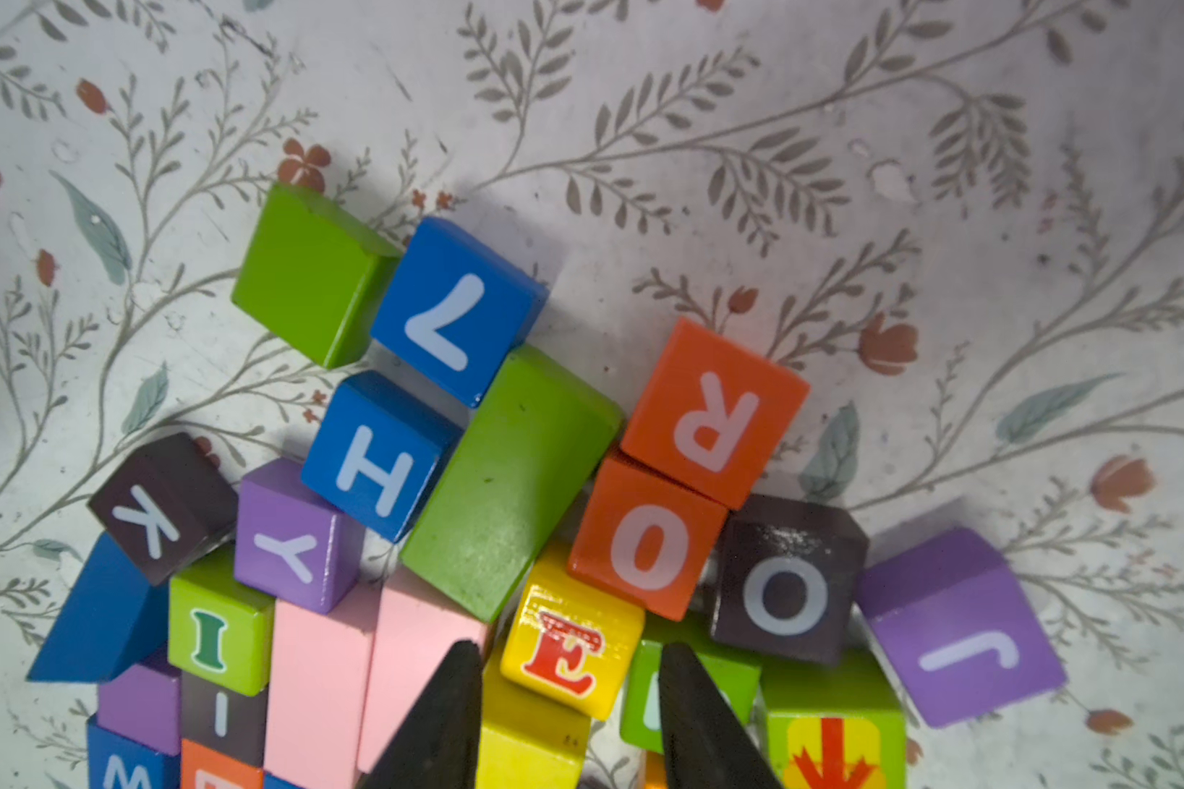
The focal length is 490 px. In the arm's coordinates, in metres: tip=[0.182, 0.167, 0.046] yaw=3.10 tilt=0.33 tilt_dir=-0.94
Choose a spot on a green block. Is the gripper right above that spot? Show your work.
Green block: pixel (544, 427)
Going straight down, the gripper lands at: (590, 616)
Offset right in the picture ≈ -0.011 m
Offset up in the picture ≈ 0.042 m
Picture right, in the arm's axes = (cos(yaw), sin(yaw)) = (cos(3.10), sin(3.10)) = (-0.999, 0.042)
Picture up, in the arm's axes = (-sin(yaw), cos(yaw)) = (-0.042, -0.999)
Move = offset right * picture right + offset up * picture up = -0.011 * (-0.999, 0.042) + 0.042 * (-0.042, -0.999) = (0.009, -0.042) m
Target = tip + move = (0.182, 0.167) + (0.009, -0.042) = (0.191, 0.125) m
Distance to move = sqrt(0.009^2 + (-0.042)^2) = 0.043 m
Lined up (within 0.02 m)? 0.043 >= 0.02, so no
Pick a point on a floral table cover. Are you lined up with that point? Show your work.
Floral table cover: pixel (931, 177)
Going straight down, the gripper lands at: (590, 616)
Offset right in the picture ≈ 0.066 m
Offset up in the picture ≈ 0.091 m
Picture right, in the arm's axes = (cos(yaw), sin(yaw)) = (cos(3.10), sin(3.10)) = (-0.999, 0.042)
Picture up, in the arm's axes = (-sin(yaw), cos(yaw)) = (-0.042, -0.999)
Move = offset right * picture right + offset up * picture up = 0.066 * (-0.999, 0.042) + 0.091 * (-0.042, -0.999) = (-0.070, -0.088) m
Target = tip + move = (0.182, 0.167) + (-0.070, -0.088) = (0.112, 0.079) m
Distance to move = sqrt((-0.070)^2 + (-0.088)^2) = 0.112 m
Lined up (within 0.02 m)? 0.112 >= 0.02, so no
